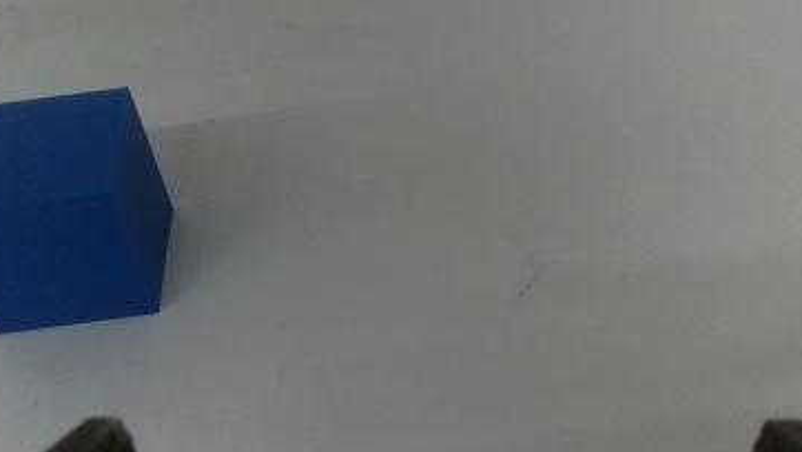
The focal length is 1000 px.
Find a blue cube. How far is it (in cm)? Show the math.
Position in the image: (54, 211)
Opposite edges: (34, 100), (64, 325)
Apparent size = √((64 − 34)² + (325 − 100)²) = 227 px
Physical size ≈ 6.9 cm
Depth = focal length × physical size / apparent size = 1000 × 6.9 / 227 = 30.4 cm
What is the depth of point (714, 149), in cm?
34.3
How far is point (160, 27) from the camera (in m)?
0.44
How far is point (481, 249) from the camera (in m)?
0.32
